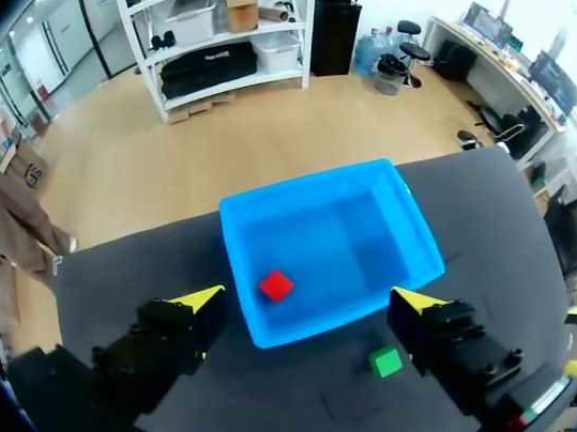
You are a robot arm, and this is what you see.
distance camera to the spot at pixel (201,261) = 29.7 cm
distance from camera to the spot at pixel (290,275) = 28.3 cm
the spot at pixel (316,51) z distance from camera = 141.1 cm
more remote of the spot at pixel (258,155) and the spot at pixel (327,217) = the spot at pixel (258,155)
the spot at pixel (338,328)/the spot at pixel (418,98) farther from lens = the spot at pixel (418,98)
